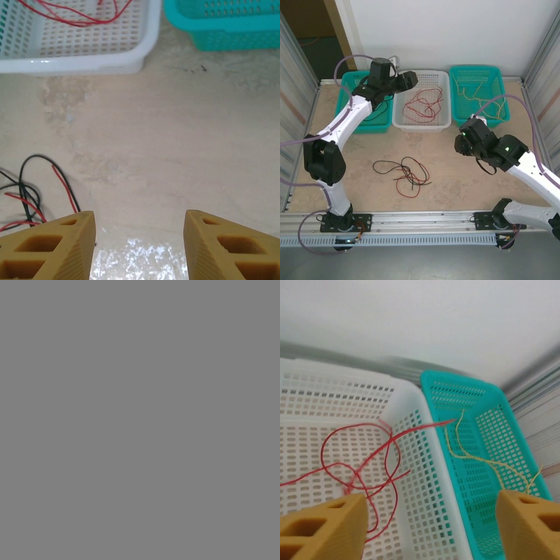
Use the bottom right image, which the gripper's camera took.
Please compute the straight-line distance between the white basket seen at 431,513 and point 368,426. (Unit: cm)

19.3 cm or so.

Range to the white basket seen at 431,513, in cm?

Approximately 34.5 cm.

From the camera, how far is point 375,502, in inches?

Looks like 14.5 in.

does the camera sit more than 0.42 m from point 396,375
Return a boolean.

true

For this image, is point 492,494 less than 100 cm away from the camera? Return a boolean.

true

